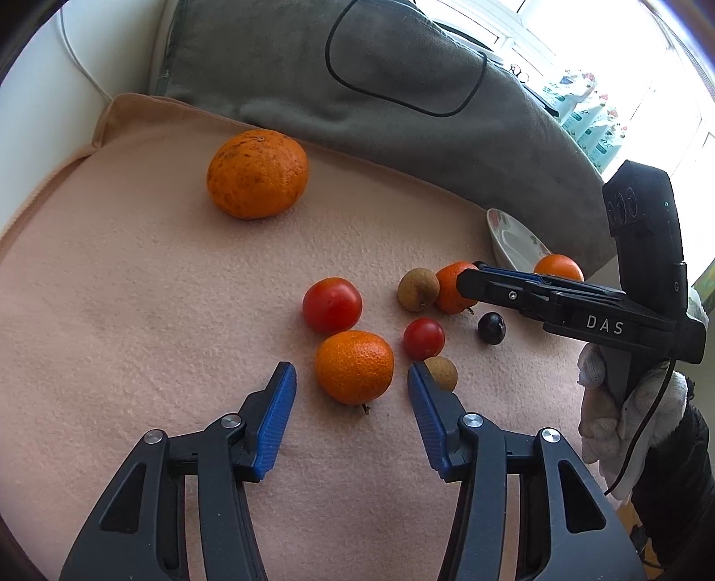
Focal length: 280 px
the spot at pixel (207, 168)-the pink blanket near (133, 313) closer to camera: pink blanket near (133, 313)
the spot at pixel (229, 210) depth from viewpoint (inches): 6.3
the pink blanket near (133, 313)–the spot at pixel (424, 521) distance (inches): 7.0
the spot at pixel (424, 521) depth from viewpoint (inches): 3.8
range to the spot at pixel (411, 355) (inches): 6.2
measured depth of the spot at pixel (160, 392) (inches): 3.6
